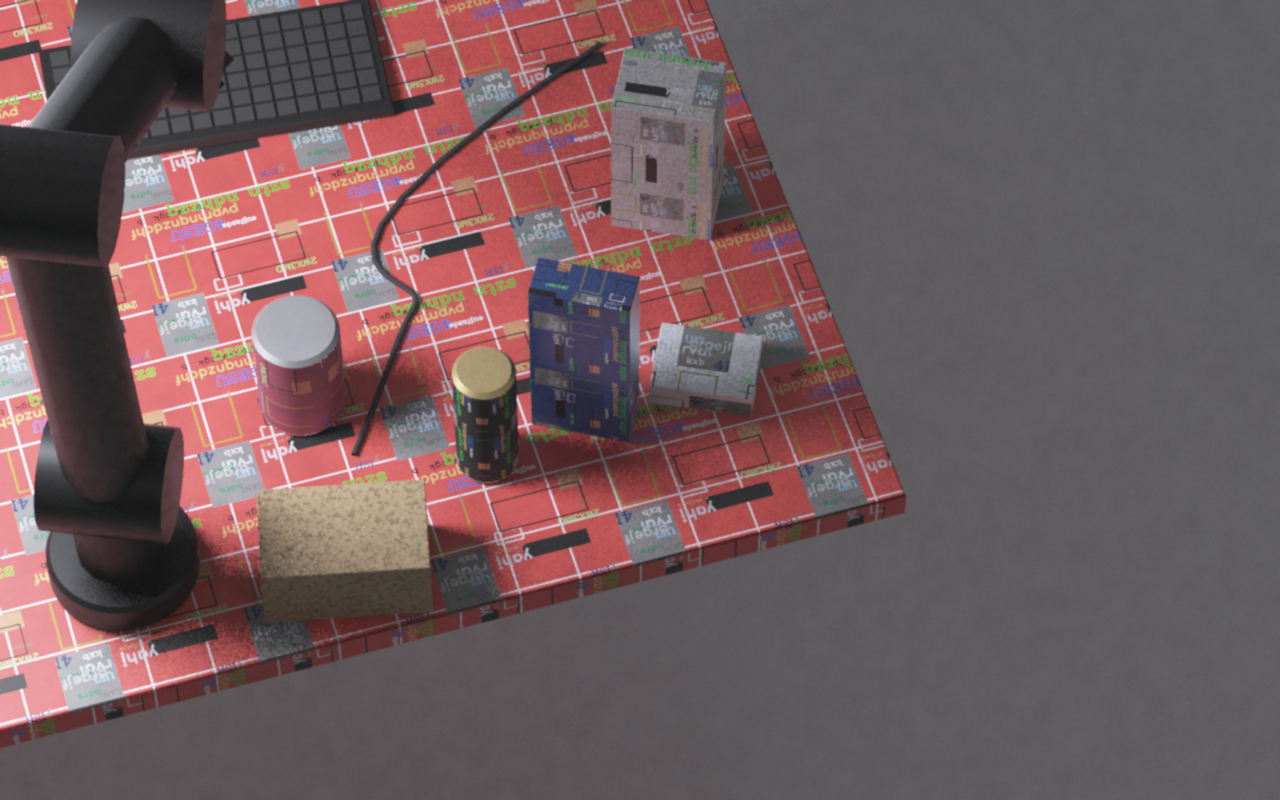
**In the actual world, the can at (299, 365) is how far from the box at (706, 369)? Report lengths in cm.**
Somewhere around 35 cm.

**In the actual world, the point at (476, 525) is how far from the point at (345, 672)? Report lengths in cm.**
Somewhere around 104 cm.

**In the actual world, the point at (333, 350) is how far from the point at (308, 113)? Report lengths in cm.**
Somewhere around 33 cm.

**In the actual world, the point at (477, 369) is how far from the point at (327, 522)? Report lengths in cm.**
Somewhere around 18 cm.

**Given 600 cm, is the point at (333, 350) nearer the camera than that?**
Yes

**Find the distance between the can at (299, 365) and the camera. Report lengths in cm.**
It's 387 cm away.

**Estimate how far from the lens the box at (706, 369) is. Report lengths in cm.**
Around 396 cm.

